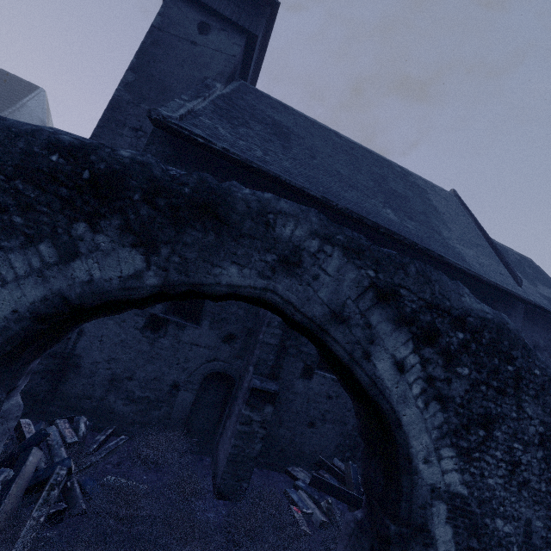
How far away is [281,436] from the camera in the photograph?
283 inches

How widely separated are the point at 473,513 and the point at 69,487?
546 centimetres

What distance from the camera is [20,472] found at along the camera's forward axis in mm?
3686

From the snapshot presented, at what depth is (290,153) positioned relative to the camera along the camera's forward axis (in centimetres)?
927

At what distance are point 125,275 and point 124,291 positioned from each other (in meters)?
0.16

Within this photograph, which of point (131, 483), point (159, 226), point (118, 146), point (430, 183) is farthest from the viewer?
point (430, 183)

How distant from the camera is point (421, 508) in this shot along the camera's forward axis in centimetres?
309

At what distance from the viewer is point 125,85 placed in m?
9.34

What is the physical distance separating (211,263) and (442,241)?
32.1 ft

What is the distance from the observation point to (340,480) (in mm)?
6887

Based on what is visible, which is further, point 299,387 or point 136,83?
point 136,83

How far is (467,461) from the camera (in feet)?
10.7

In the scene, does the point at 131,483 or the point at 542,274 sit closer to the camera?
the point at 131,483

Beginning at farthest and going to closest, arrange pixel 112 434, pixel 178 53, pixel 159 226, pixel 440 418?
pixel 178 53
pixel 112 434
pixel 440 418
pixel 159 226

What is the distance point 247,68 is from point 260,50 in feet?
5.03

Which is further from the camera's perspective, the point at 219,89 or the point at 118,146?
the point at 219,89

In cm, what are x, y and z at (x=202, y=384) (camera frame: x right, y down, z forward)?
(-179, 268, 678)

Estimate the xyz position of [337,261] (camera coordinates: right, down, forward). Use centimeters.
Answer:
(73, -17, 323)

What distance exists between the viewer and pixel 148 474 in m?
5.31

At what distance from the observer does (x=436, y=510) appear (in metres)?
3.12

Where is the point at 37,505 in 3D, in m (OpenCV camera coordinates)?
(-2.92, 2.82, 3.38)

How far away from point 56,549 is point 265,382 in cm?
363

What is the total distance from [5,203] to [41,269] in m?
0.73
